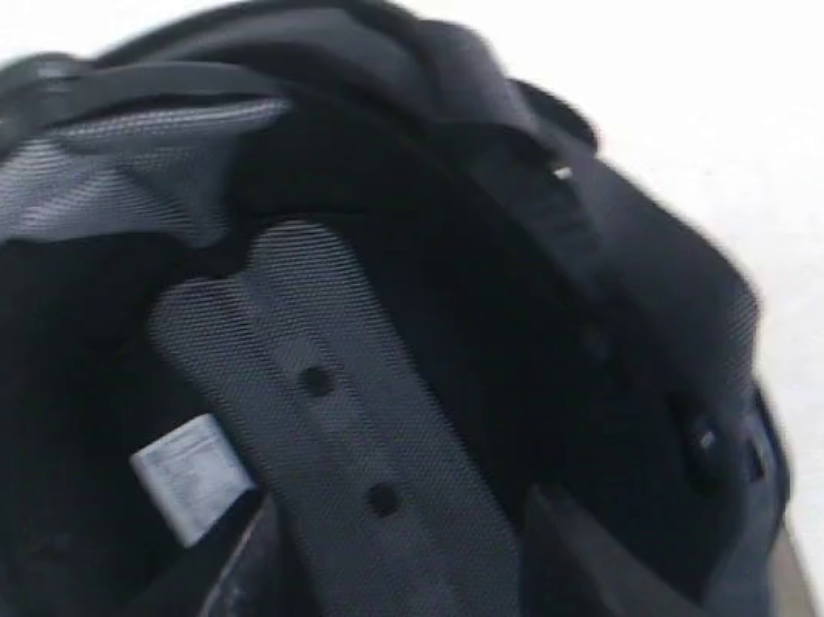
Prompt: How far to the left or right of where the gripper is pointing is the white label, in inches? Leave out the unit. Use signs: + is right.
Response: -2.8

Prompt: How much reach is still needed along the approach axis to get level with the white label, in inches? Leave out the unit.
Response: 5.6

